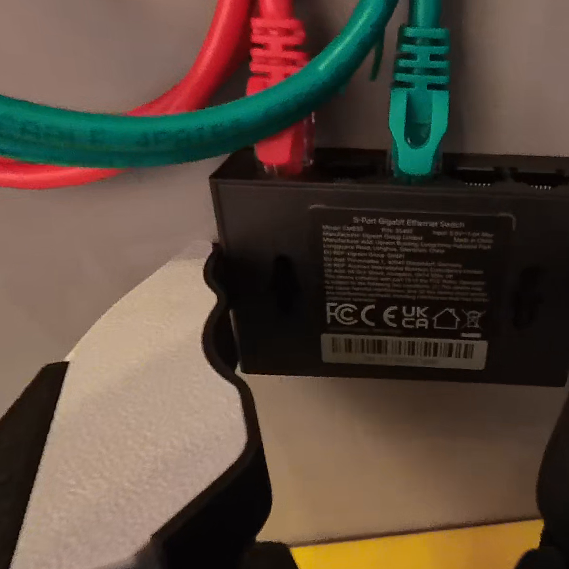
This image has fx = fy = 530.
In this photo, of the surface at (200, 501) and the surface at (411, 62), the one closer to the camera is the surface at (200, 501).
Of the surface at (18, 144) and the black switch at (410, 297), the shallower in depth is the surface at (18, 144).
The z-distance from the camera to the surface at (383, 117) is 12.0cm.
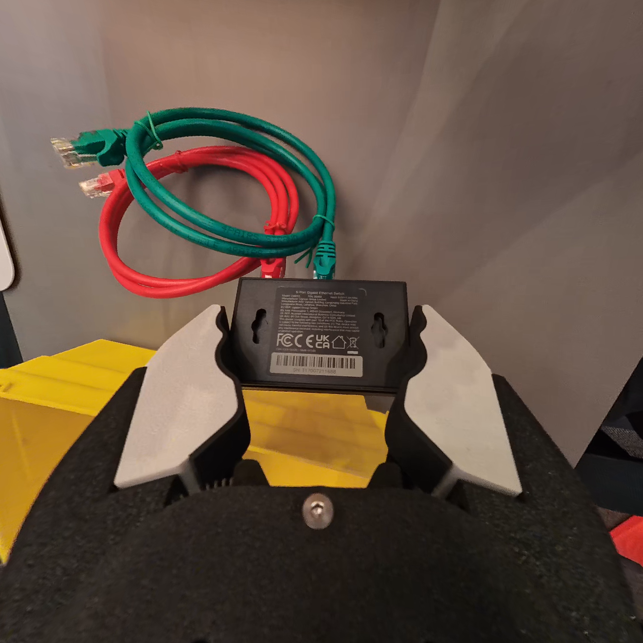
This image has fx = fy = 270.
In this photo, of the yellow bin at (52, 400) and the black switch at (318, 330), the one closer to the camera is the black switch.
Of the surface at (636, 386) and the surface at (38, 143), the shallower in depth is the surface at (38, 143).
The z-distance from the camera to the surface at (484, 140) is 18.4cm.
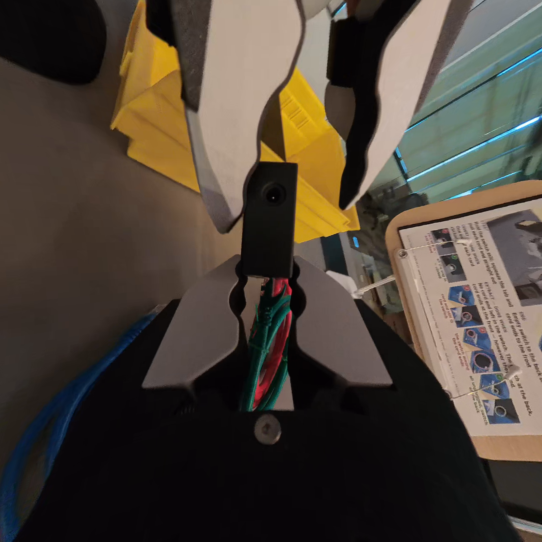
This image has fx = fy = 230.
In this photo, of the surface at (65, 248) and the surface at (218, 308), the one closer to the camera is the surface at (218, 308).
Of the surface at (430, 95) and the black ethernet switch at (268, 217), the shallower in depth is the black ethernet switch at (268, 217).
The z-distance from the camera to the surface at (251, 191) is 10.2cm.
